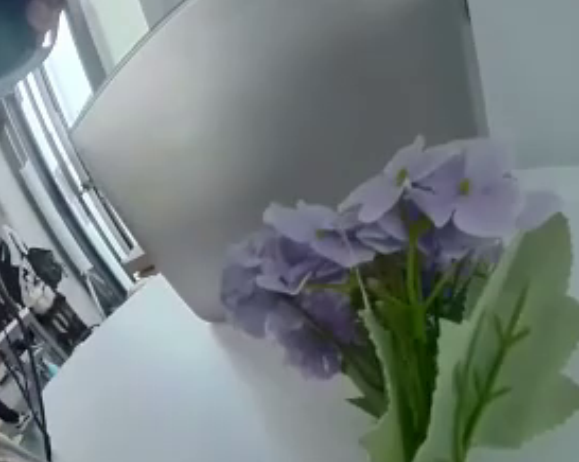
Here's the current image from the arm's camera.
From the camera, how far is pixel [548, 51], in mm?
384 mm
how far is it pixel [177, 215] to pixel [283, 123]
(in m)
0.137 m
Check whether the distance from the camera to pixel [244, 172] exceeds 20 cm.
Yep
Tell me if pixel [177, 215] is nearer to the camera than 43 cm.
Yep
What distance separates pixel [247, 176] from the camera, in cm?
25.8 cm
